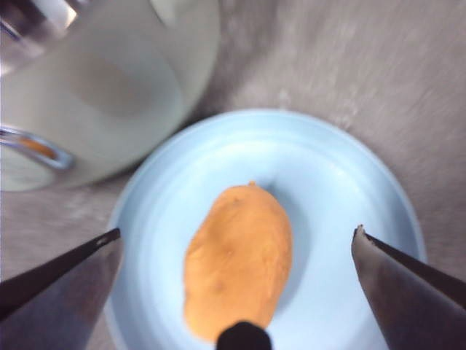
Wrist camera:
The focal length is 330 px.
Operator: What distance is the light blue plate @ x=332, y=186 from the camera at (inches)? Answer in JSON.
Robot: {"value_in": 9.2}
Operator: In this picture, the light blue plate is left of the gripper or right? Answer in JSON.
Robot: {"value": "right"}
